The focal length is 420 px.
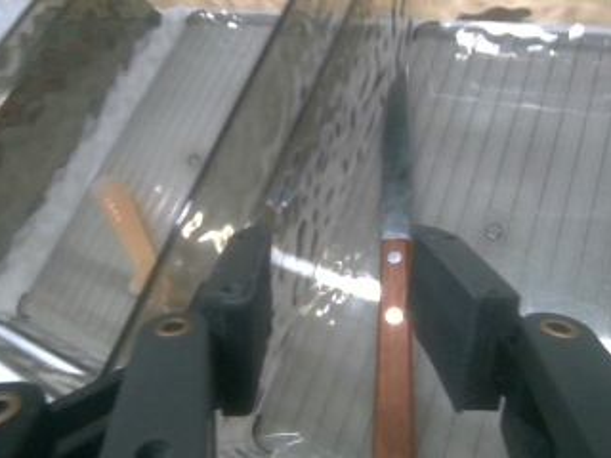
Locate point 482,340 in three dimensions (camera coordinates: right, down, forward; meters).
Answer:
(0.030, 0.019, 0.070)

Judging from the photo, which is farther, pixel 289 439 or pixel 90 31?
pixel 90 31

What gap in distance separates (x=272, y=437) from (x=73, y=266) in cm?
16.5

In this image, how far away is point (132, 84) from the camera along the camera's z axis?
0.980 feet

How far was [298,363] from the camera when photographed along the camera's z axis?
0.19 meters

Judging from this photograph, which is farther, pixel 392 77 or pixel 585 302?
pixel 392 77

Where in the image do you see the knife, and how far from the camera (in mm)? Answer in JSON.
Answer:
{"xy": [394, 287], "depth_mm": 181}

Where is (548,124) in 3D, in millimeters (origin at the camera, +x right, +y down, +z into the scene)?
(123, -52, 208)

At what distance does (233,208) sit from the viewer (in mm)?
180

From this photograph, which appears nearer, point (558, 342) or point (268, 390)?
point (558, 342)

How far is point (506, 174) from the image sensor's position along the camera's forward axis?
0.20m

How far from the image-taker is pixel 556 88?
8.46 inches

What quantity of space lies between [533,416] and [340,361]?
132mm

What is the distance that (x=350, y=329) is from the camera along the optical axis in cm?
19.3

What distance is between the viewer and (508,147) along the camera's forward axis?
0.21 metres

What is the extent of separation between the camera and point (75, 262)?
259 mm

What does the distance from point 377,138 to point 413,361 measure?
0.391 ft

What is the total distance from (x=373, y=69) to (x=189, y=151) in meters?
0.13
